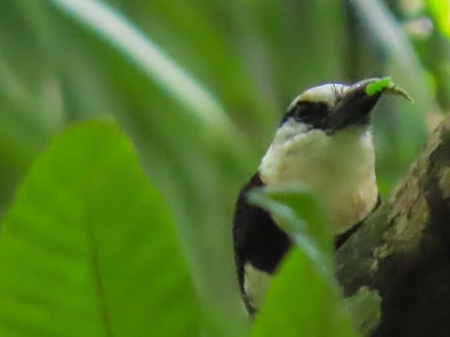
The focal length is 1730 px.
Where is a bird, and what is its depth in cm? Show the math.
Location: (313, 164)
Edges: (240, 293), (371, 80)
Size in pixels = sqrt((371 - 240)^2 + (293 - 80)^2) = 250 px
True size: about 11.5 cm
Depth = focal length * true size / size in pixels = 1730 * 11.5 / 250 = 79.6 cm
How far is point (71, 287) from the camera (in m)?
0.40
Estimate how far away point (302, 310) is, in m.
0.39
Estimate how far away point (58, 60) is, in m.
0.77
